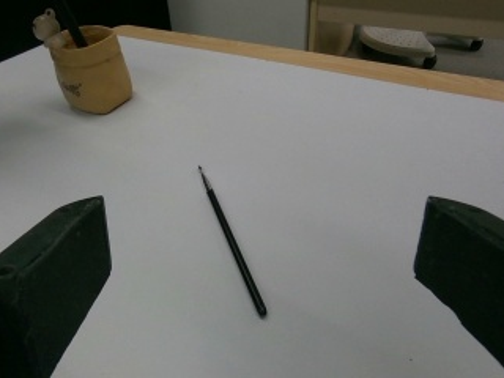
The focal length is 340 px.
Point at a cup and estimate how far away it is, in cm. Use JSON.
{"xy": [90, 66], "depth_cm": 36.1}
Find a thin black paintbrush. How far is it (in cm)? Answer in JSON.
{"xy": [244, 270], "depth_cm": 22.2}
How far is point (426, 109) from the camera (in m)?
0.346
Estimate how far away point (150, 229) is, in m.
0.261
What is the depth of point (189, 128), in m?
0.360
